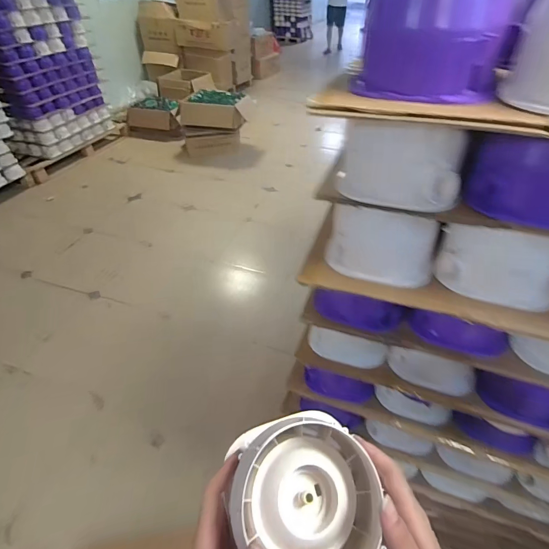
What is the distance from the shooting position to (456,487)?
2.447 ft

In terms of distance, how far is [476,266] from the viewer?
0.39 m

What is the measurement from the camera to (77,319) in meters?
2.17

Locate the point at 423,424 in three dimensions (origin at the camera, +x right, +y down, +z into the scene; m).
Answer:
(0.270, 0.268, 0.640)

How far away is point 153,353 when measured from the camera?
2.40 metres

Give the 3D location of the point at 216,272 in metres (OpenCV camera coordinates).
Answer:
(-0.401, -0.023, 2.503)

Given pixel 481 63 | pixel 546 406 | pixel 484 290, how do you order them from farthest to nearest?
pixel 546 406 > pixel 484 290 > pixel 481 63

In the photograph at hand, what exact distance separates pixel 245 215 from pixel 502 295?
8.175 feet

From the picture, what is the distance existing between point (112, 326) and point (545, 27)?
2423 millimetres

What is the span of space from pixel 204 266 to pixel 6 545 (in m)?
1.61

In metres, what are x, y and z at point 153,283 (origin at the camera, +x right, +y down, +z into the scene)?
(-0.813, 0.049, 2.445)

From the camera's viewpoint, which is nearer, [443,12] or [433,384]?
[443,12]

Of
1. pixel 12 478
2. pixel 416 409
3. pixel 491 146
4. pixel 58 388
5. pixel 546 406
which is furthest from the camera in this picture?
pixel 58 388

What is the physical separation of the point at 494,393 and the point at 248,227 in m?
2.25

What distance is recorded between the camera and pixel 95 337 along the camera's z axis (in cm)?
222.3

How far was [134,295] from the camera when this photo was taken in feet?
7.76

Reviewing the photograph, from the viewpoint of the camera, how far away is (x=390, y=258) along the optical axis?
41.4 cm

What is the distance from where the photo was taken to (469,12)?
10.66 inches

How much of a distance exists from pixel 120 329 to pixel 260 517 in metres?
2.21

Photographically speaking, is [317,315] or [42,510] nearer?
[317,315]

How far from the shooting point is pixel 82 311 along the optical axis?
218.7 centimetres

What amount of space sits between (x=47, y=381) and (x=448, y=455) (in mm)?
2034
